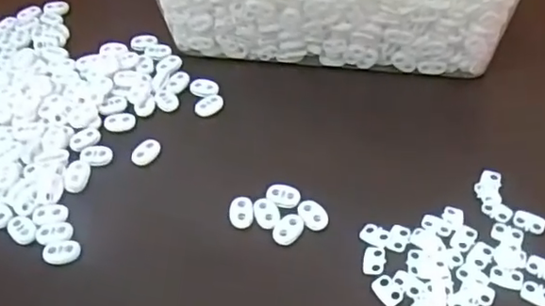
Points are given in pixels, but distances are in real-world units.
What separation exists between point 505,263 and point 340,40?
204mm

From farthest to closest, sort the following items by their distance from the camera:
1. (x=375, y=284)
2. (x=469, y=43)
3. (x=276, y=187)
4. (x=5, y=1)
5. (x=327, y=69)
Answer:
(x=5, y=1) → (x=327, y=69) → (x=469, y=43) → (x=276, y=187) → (x=375, y=284)

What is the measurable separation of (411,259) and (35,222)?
0.240 metres

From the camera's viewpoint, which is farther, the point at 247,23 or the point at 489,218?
the point at 247,23

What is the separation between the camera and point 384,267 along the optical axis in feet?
1.161

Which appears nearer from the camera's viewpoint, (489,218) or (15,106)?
(489,218)

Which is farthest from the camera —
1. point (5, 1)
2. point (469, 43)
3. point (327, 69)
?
point (5, 1)

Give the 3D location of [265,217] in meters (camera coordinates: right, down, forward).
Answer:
(-0.005, 0.041, 0.382)

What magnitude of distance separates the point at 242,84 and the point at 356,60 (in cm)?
9.2

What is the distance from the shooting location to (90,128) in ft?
1.452

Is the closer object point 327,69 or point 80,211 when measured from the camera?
point 80,211

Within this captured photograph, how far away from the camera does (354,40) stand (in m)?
0.456

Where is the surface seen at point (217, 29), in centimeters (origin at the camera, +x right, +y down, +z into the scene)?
(-4.4, -9.8, 47.5)

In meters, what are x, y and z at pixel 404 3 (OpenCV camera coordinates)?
(0.091, -0.104, 0.410)

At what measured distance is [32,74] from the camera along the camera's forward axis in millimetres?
472

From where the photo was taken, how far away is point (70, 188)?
0.404 meters

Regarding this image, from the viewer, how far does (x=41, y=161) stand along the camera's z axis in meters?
0.418

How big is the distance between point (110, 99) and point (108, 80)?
0.79 inches

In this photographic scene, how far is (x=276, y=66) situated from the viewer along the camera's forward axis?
1.608ft

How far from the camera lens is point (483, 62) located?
0.454 m

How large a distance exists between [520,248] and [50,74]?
0.366m

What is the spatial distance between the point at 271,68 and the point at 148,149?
126mm

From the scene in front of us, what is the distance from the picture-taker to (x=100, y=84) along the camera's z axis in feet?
1.536
